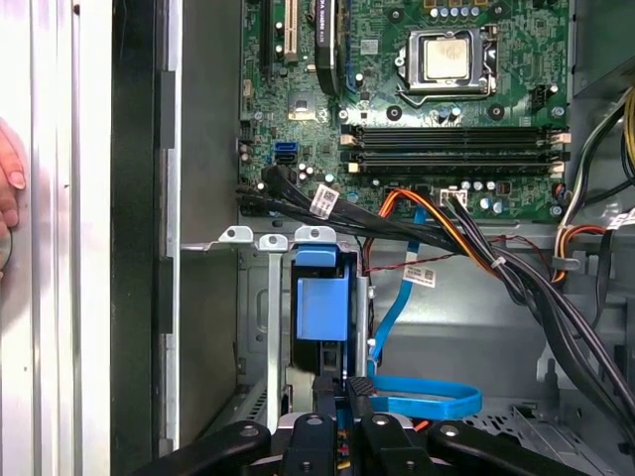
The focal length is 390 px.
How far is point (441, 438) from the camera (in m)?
0.100
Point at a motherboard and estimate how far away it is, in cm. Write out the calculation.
Location: (435, 98)
Edges: (241, 111), (567, 111)
Size in the image = 567 - 241 = 326 px
True size ~ 24.5 cm
Distance from the camera = focal length * true size / size in the image = 390 * 24.5 / 326 = 29.3 cm
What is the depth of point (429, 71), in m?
0.293
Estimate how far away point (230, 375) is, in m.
0.301
